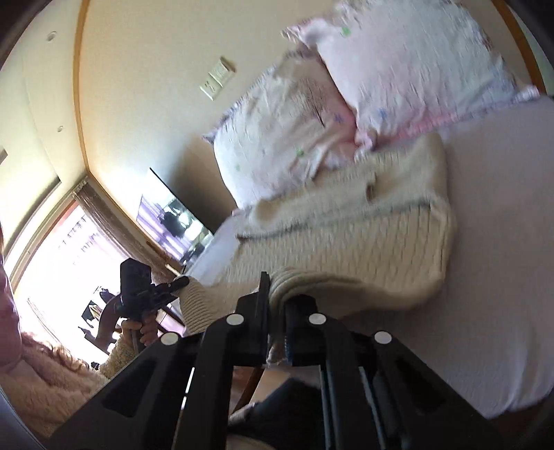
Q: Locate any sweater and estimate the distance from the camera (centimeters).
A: (346, 242), 29 centimetres
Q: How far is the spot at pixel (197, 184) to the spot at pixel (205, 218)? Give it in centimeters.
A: About 30 centimetres.
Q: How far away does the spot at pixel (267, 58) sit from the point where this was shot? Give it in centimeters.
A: About 52 centimetres.
